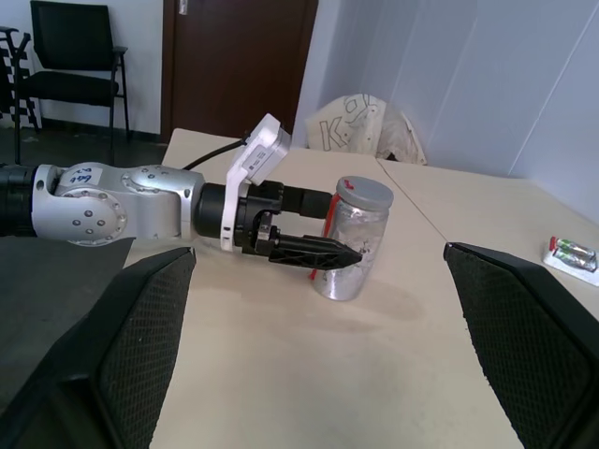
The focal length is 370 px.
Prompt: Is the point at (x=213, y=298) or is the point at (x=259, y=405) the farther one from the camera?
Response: The farther one is the point at (x=213, y=298).

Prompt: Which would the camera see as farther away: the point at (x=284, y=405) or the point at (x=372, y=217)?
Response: Probably the point at (x=372, y=217).

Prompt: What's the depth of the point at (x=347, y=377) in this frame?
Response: It's 28.6 centimeters away.

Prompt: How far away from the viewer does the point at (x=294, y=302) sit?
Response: 34.8 centimeters, roughly.

